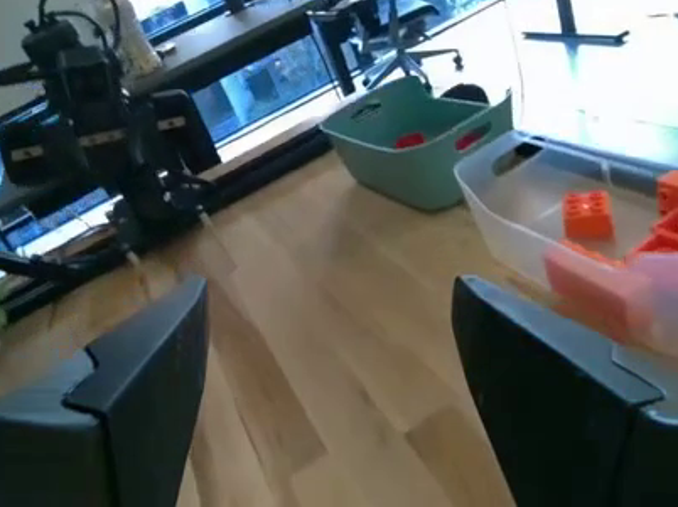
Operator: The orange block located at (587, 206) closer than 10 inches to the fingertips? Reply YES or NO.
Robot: NO
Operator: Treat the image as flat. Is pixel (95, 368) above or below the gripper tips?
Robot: below
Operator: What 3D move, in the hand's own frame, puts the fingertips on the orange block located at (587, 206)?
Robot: right: 8.6 inches, down: 3.6 inches and forward: 11.6 inches
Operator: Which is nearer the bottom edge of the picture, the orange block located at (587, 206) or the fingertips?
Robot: the fingertips
